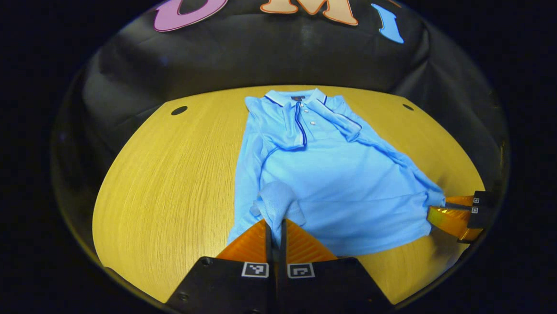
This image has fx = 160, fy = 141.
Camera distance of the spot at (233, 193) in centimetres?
18.3 centimetres.
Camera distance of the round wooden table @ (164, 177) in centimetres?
19.9 centimetres.
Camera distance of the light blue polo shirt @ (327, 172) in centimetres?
20.4 centimetres.
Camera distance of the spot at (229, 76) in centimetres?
42.5 centimetres.
